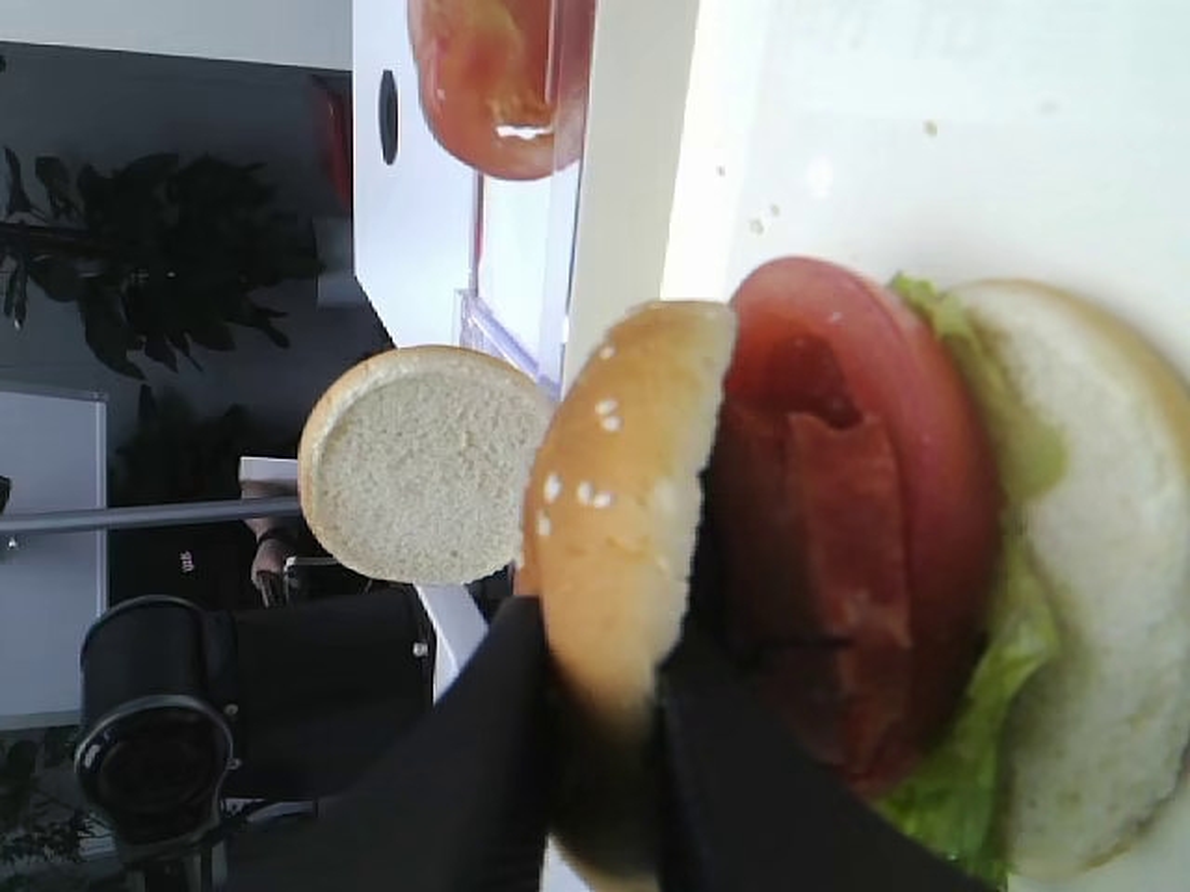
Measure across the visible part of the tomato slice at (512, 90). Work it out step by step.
True span ≈ 4.6 cm
Opposite edges: (419, 90), (584, 90)
Span in the image = 584 − 419 = 165 px
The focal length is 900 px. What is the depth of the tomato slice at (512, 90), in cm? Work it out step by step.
Depth = focal length × true span ÷ span in the image = 900 × 4.6 ÷ 165 = 25.1 cm
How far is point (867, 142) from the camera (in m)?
0.172
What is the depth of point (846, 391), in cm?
12.9
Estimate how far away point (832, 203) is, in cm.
18.3
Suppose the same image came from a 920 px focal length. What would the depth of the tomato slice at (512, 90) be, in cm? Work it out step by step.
Depth = focal length × true span ÷ span in the image = 920 × 4.6 ÷ 165 = 25.6 cm
